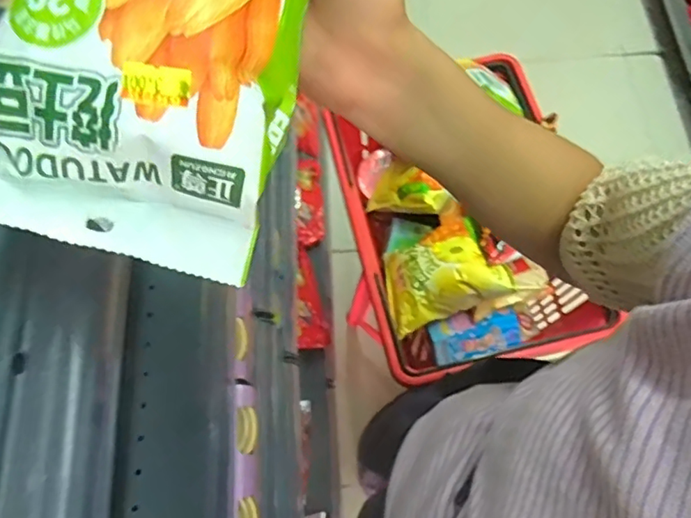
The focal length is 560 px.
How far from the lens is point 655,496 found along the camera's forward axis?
20.8 cm

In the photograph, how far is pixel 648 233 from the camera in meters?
0.28

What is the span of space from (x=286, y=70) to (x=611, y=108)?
1833 mm

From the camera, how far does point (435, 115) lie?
1.014 feet

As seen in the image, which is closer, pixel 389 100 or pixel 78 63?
pixel 78 63

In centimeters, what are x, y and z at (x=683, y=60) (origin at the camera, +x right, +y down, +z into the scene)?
(92.5, -54.4, 152.4)

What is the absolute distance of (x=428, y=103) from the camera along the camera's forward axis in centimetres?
30.2

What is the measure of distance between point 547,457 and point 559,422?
1.8 centimetres

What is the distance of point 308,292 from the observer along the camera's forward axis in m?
1.27

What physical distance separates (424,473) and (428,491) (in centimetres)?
1.6

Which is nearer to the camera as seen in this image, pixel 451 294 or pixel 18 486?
pixel 18 486

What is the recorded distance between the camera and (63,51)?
0.585 feet

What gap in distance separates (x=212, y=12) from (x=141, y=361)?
0.33m

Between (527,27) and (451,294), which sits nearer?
(451,294)

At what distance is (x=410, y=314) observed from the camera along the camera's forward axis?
0.79 m

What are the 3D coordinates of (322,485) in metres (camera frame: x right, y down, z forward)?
(-0.047, 0.454, 1.116)

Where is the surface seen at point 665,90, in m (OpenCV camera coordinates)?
(0.936, -0.494, 1.631)

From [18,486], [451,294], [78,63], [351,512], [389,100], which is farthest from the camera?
[351,512]

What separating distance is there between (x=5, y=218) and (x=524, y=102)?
0.78 meters

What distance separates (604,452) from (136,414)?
341 mm

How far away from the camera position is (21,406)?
216 mm

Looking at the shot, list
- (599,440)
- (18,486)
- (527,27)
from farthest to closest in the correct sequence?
1. (527,27)
2. (599,440)
3. (18,486)

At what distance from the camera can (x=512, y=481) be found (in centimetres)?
29.7
